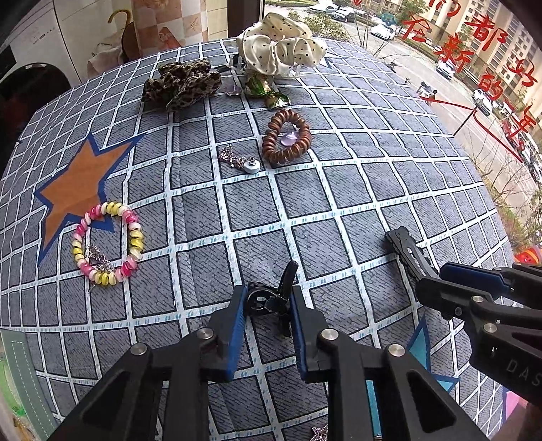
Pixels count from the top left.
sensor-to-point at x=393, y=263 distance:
14.4 cm.
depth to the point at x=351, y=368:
5.7 cm.
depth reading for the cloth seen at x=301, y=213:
15.4 cm.
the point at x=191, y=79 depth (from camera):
15.8 cm.
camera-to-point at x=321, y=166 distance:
17.2 cm.
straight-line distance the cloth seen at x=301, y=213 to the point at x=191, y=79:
15.3 cm.
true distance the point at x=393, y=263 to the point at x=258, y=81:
21.1 cm.
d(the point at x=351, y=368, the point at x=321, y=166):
14.8 cm.
